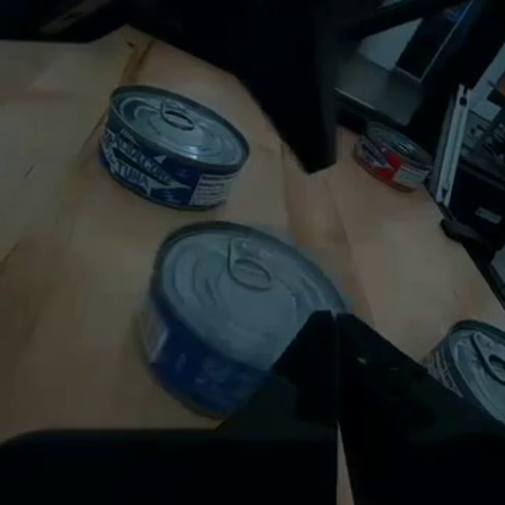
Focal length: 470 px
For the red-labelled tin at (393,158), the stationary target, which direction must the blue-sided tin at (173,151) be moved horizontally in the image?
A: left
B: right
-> B
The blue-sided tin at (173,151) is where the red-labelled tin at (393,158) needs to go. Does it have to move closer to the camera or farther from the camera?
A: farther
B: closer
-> B
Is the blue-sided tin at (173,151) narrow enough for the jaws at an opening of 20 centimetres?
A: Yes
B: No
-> A
